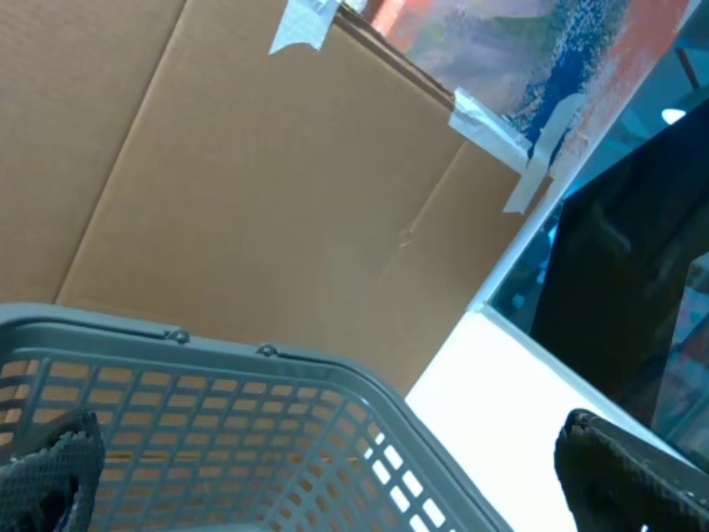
Q: Pixel (402, 90) is how far from the camera (millimetres)?
A: 532
Q: Looking at this photo, is pixel (671, 269) or pixel (305, 151) farther from where the picture was taken?
A: pixel (671, 269)
Q: Which object has the greater depth, pixel (188, 436) or pixel (297, 426)?
A: pixel (297, 426)
Q: I want to know how far pixel (656, 398) is from the camera. (in millimetres)
A: 640
Q: Work out how far pixel (684, 355) is from the camera's viewpoint. (in millimetres)
A: 632
